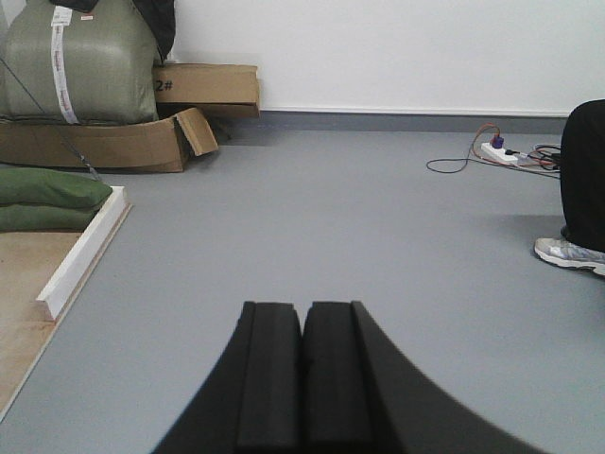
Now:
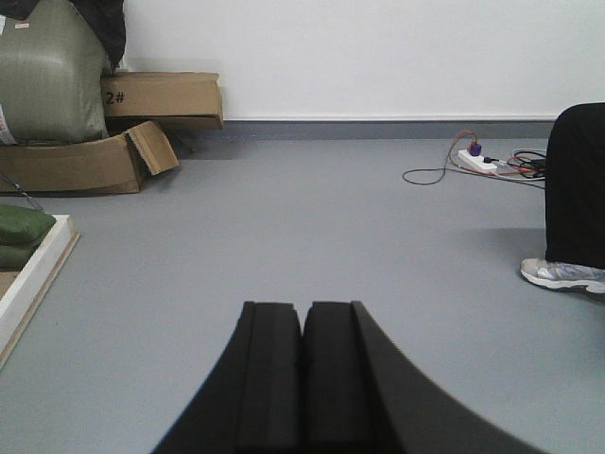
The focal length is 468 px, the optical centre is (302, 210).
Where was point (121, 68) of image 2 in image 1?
[169, 60]
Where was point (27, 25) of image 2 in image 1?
[91, 17]
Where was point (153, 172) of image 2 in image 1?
[196, 153]
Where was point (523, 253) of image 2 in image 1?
[537, 235]
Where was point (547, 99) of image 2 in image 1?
[569, 98]
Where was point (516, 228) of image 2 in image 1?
[533, 214]
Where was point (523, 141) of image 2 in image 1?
[545, 136]
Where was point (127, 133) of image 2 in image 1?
[174, 117]
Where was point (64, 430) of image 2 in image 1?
[124, 359]
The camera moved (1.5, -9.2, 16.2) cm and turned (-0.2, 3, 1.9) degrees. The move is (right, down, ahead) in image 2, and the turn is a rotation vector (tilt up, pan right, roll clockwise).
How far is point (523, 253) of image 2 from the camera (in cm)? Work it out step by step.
Match in image 1: (537, 235)
Lens distortion: small
With the camera's turn undone = (537, 235) rotated by (0.2, -3, -1.9) degrees = (508, 226)
Parallax in y = 226 - 253 = -27 px
Pixels from centre = 226 - 210 = 16 px
Depth = (focal length × move down - pixels from centre × move ahead) / parallax = (468 × (-9.2) - 16 × 16.2) / (-27) = (-4305.6 - 259.2) / (-27) = -4564.8 / (-27) = 169.1 cm
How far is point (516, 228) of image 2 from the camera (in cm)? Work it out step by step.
Match in image 1: (533, 214)
Lens distortion: small
With the camera's turn undone = (533, 214) rotated by (0.2, -3, -1.9) degrees = (503, 205)
Parallax in y = 205 - 228 = -23 px
Pixels from centre = 205 - 210 = -5 px
Depth = (focal length × move down - pixels from centre × move ahead) / parallax = (468 × (-9.2) - (-5) × 16.2) / (-23) = (-4305.6 - (-81)) / (-23) = -4224.6 / (-23) = 183.7 cm
